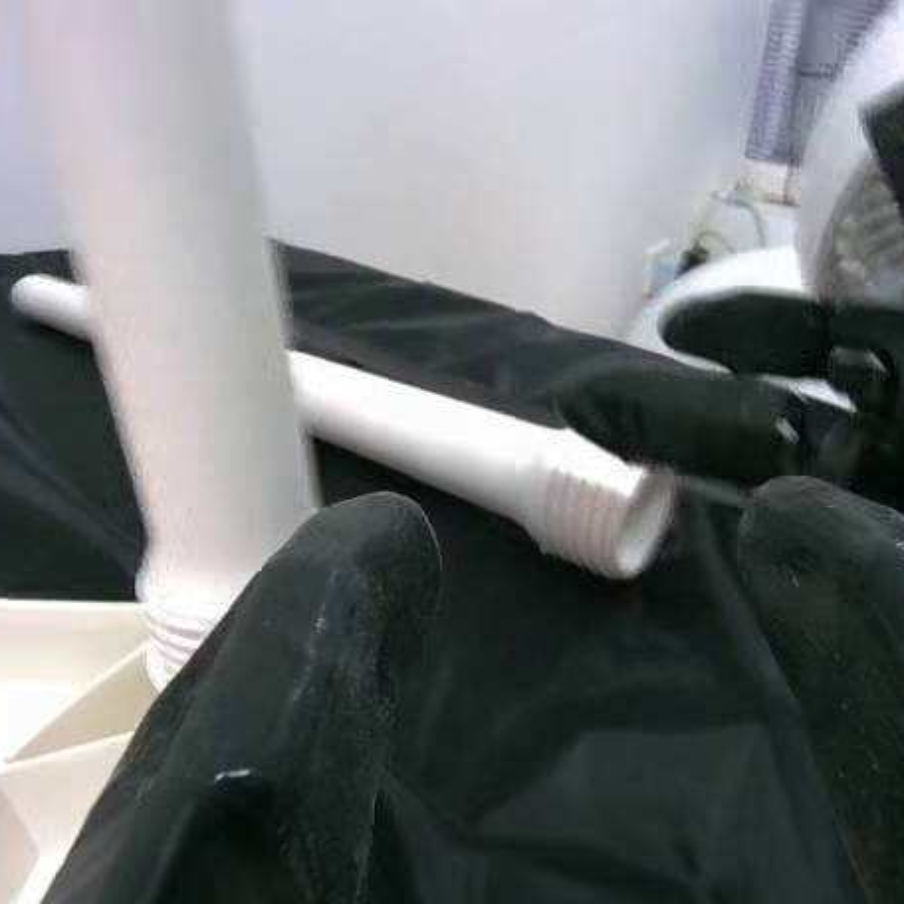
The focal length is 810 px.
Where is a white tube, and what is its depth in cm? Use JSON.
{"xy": [139, 90], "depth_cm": 13.2}
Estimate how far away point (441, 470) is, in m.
0.293
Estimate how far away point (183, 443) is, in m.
0.166
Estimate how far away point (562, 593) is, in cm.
27.4
